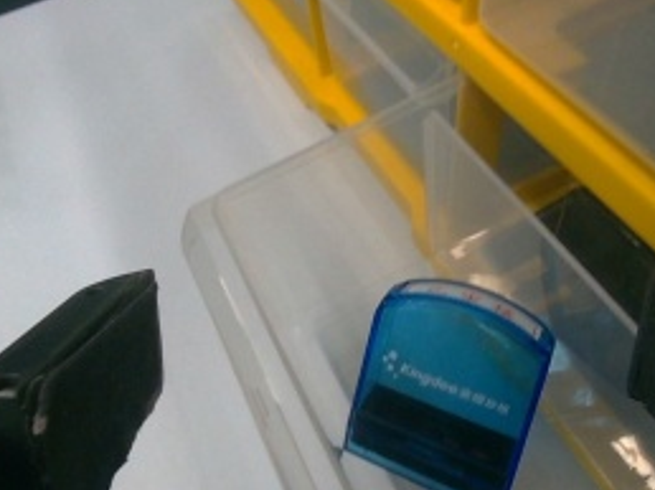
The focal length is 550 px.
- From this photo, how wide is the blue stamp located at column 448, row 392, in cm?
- 4.6 cm
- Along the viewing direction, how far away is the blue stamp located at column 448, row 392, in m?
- 0.150 m
